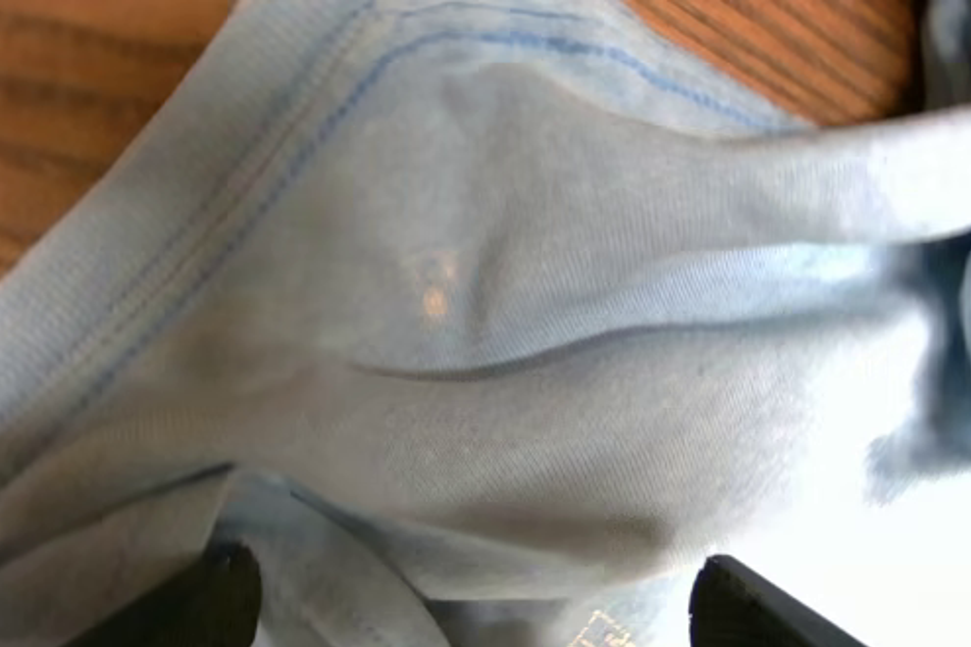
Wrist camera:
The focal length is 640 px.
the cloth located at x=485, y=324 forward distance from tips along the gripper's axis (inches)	1.2
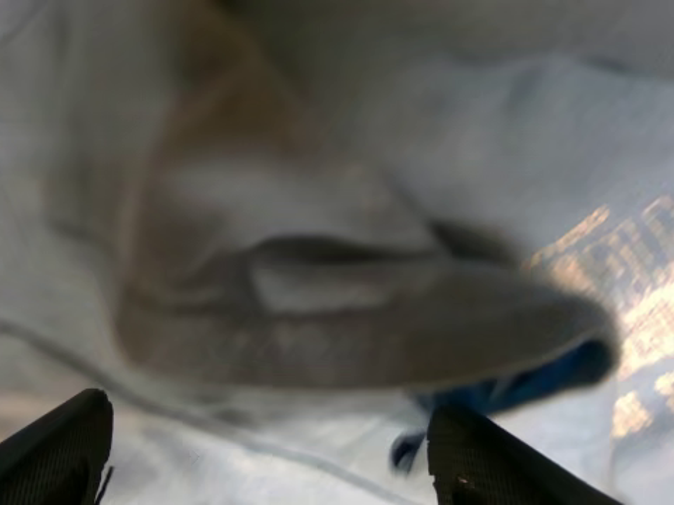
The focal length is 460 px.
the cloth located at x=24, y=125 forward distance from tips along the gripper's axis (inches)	0.9
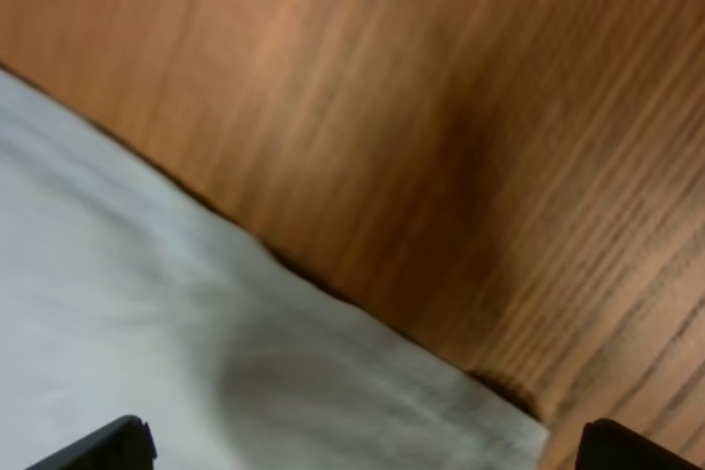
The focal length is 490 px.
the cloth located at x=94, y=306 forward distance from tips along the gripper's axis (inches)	1.9
